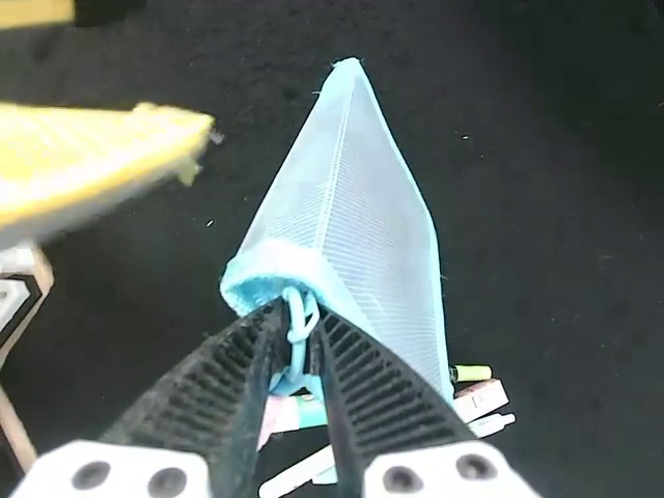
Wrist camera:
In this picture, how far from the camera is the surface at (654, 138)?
36.7 cm
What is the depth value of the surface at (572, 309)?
34.6 cm
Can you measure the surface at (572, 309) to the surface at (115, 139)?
34.7 cm
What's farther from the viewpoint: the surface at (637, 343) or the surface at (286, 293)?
the surface at (637, 343)
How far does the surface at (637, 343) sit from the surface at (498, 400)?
13.7 cm
